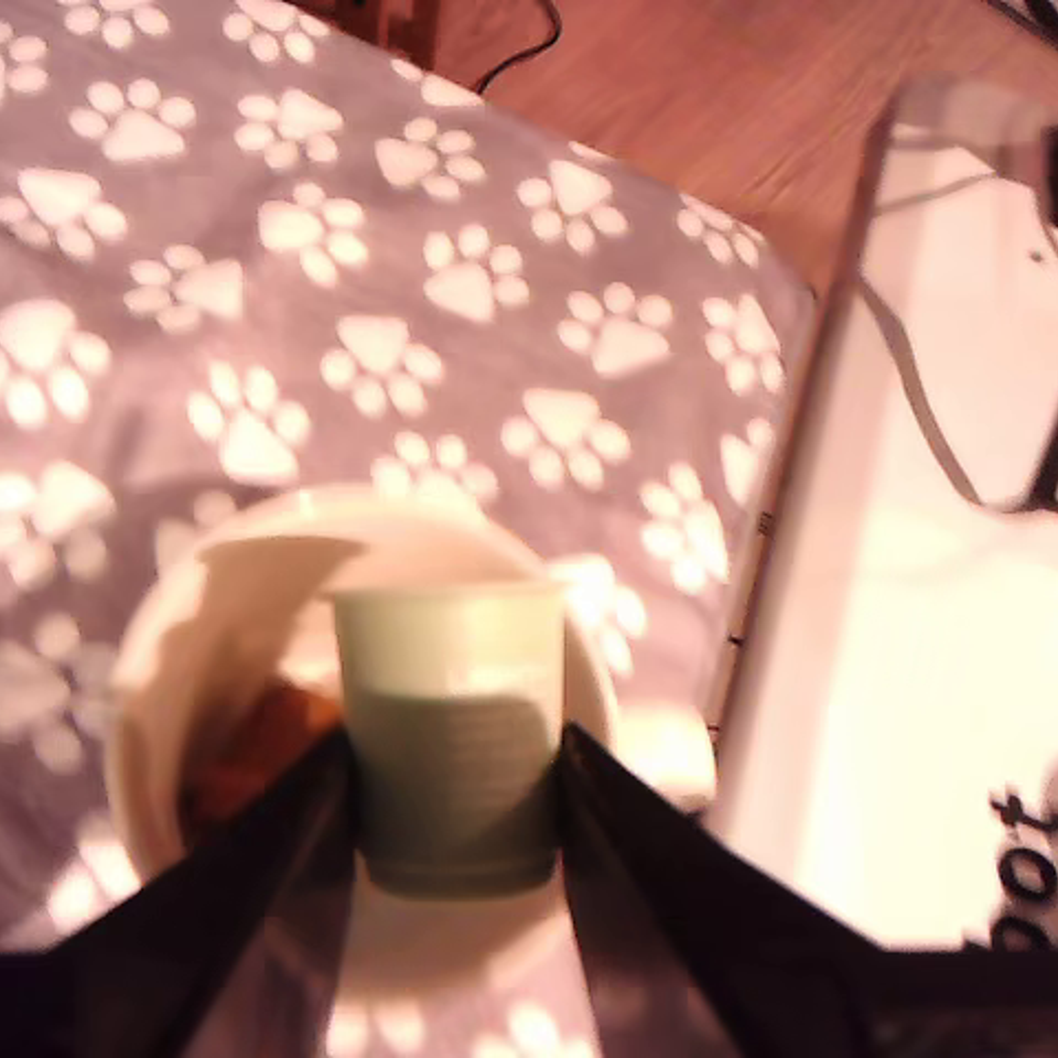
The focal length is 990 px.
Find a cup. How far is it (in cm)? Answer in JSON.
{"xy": [452, 671], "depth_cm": 11.0}
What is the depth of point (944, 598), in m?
0.26
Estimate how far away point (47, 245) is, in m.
0.27
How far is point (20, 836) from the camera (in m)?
0.21
